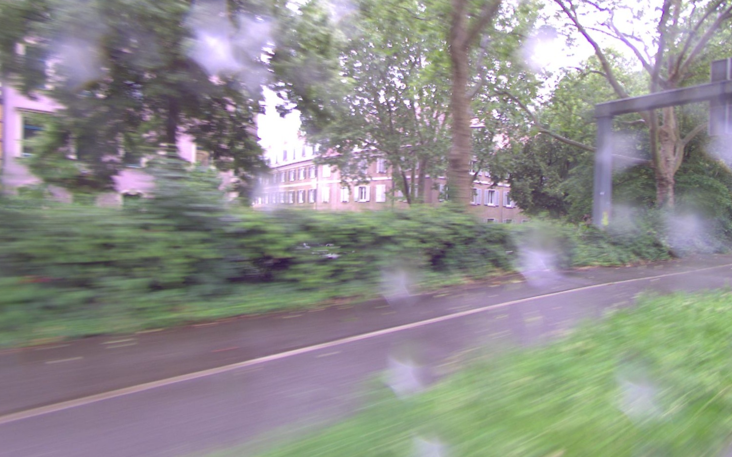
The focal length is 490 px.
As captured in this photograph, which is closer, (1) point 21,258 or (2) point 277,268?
(1) point 21,258

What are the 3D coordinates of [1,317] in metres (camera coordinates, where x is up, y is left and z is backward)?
(-0.82, 3.48, -4.89)

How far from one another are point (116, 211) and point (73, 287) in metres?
1.12

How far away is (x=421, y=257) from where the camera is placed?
33.9 feet

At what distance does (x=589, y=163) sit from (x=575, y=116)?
162 inches

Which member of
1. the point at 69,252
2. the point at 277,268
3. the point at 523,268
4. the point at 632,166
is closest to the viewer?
the point at 69,252

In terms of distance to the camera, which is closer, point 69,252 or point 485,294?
point 69,252

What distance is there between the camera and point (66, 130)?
1716 cm

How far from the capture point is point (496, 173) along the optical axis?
1242 inches

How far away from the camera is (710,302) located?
617 cm

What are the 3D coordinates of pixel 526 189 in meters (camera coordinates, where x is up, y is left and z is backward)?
(2.52, -10.90, -32.40)

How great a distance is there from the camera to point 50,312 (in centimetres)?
524

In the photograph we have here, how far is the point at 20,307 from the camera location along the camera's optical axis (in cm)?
497

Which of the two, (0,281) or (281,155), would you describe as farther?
(281,155)

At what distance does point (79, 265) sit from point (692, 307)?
7714mm

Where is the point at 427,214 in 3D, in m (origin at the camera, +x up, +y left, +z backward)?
(0.25, -1.16, -9.00)

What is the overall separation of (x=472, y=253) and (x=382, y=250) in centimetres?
268

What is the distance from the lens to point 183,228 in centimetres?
612

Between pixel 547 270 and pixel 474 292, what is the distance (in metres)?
3.45

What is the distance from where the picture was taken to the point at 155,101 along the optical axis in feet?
58.5

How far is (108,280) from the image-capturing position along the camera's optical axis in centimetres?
559

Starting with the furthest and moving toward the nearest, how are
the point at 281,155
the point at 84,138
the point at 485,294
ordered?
1. the point at 281,155
2. the point at 84,138
3. the point at 485,294

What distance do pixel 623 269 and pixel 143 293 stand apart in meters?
11.2
